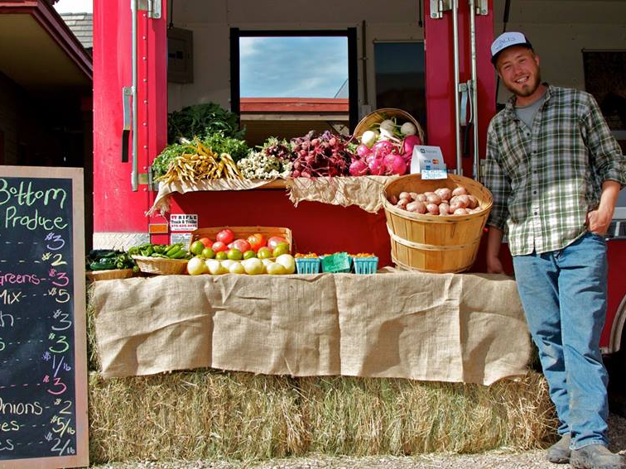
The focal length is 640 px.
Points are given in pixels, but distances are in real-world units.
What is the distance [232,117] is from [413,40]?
10.5 ft

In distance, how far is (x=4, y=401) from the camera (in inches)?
139

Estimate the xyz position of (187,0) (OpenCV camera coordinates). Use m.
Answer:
(-1.43, -2.67, 7.30)

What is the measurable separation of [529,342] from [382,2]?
498 centimetres

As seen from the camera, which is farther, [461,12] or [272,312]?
[461,12]

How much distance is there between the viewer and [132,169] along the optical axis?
13.8 ft

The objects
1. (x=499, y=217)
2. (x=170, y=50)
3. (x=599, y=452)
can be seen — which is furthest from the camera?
(x=170, y=50)

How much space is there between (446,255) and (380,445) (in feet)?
3.92

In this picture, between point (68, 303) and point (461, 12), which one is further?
point (461, 12)

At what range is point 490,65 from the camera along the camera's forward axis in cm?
442

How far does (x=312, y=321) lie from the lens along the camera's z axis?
373 centimetres

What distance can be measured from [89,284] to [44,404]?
708 mm

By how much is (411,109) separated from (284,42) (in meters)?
1.84

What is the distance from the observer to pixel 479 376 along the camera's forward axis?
3763mm

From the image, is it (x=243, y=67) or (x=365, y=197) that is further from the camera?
(x=243, y=67)

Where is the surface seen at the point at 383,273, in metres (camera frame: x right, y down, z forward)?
(0.43, 0.24, 3.93)

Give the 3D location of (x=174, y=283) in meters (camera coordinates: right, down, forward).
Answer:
(-0.80, 0.28, 3.70)

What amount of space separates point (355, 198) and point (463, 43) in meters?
1.34

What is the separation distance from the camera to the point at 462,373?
12.2 feet

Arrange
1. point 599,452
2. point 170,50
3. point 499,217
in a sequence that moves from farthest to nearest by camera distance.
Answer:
point 170,50, point 499,217, point 599,452

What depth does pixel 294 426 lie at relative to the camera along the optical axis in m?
3.72

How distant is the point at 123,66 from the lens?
168 inches

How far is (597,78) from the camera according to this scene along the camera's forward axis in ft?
25.5
